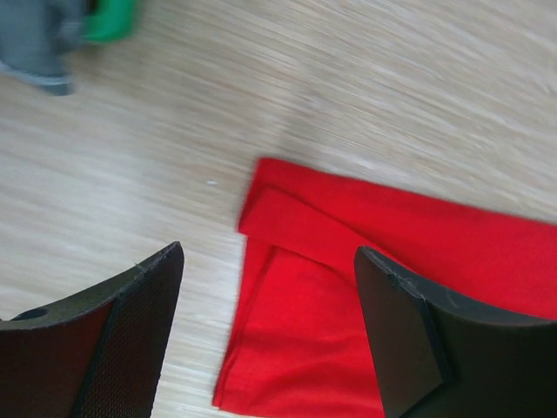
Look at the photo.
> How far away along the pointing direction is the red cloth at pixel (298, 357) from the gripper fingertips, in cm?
Around 0.8cm
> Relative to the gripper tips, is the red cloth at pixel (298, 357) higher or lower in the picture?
Lower
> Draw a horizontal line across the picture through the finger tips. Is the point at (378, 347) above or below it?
Below
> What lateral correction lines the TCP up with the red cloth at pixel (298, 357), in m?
Right: 0.020m
